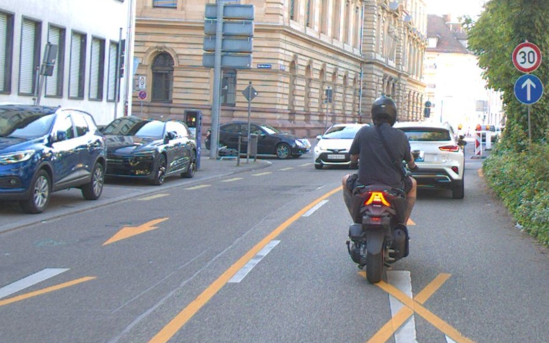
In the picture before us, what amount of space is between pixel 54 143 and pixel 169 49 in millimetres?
32296

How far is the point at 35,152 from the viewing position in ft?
47.7

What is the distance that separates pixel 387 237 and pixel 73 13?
74.1 feet

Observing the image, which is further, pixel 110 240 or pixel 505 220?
pixel 505 220

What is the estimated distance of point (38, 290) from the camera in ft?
28.2

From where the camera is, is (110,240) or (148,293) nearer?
(148,293)

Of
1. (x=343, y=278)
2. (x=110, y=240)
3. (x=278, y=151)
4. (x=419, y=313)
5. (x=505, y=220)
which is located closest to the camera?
(x=419, y=313)

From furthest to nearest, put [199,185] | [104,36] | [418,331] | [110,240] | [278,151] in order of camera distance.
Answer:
[278,151] → [104,36] → [199,185] → [110,240] → [418,331]

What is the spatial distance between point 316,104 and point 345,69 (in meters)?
8.60

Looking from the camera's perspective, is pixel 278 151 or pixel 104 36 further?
pixel 278 151

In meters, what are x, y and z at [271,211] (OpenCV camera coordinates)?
(-0.05, 0.64, 15.52)

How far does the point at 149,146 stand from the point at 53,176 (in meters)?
6.11

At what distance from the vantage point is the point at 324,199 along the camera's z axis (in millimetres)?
17699

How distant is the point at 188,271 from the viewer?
9.42m

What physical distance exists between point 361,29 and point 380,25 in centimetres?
354

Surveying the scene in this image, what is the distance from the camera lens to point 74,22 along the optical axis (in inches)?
1142

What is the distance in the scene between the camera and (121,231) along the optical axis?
1303 centimetres

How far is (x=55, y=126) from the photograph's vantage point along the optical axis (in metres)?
15.7

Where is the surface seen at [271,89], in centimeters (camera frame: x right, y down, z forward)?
(-11, -389, 4607)

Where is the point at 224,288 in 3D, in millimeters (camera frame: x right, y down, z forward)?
(-437, 1005, 8431)

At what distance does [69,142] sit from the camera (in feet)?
53.1

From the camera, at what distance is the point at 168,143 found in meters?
22.1

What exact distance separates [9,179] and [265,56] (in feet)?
106
